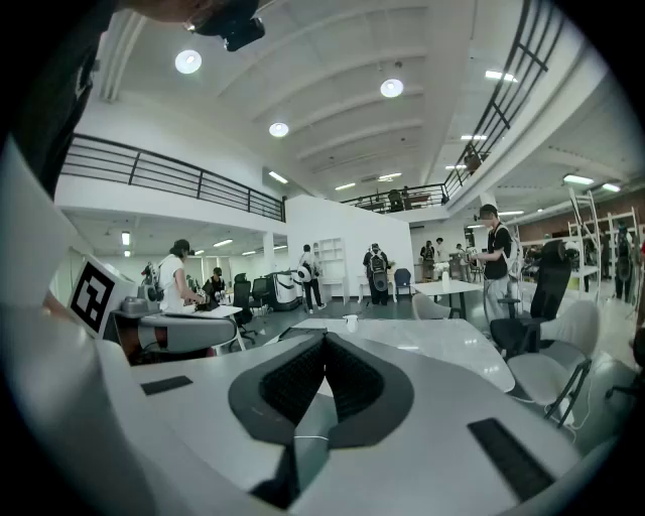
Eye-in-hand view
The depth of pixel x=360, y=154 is 6.1 m.
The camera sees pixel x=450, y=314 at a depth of 1.2 m.
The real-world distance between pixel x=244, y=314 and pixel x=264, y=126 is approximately 5.9 m.
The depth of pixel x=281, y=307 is 4.1 m.
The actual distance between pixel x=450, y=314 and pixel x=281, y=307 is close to 3.9 m.
